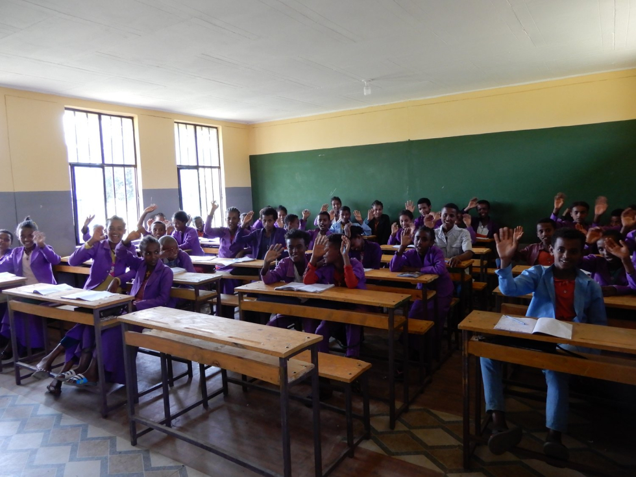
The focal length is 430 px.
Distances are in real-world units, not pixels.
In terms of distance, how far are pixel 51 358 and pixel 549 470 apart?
3.46m

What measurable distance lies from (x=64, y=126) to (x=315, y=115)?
14.2 feet

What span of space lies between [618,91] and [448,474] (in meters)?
5.82

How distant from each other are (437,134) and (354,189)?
1.85 metres

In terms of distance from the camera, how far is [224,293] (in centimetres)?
491

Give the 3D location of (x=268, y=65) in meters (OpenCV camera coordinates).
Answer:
(-0.57, -1.99, 4.92)

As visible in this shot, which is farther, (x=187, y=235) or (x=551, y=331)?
(x=187, y=235)

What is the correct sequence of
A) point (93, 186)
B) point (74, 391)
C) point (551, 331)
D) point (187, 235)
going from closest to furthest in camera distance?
point (551, 331) → point (74, 391) → point (187, 235) → point (93, 186)

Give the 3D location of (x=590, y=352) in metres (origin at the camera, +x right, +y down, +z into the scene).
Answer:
(1.53, 0.64, 2.41)

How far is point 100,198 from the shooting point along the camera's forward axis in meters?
6.73

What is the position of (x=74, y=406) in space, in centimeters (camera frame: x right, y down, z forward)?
(-173, 120, 305)

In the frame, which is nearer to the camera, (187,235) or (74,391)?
(74,391)

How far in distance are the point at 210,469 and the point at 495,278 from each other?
14.9ft

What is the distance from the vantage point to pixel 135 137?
712cm

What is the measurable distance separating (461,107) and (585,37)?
101 inches

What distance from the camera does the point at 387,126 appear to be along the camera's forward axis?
25.0 ft

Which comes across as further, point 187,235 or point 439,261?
point 187,235

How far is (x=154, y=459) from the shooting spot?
2.39 m

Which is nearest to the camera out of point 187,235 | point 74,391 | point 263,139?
point 74,391

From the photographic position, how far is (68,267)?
548cm

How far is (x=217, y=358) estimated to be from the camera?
2.24 metres

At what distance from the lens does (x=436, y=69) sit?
5.37 metres

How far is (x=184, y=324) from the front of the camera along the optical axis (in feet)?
7.71
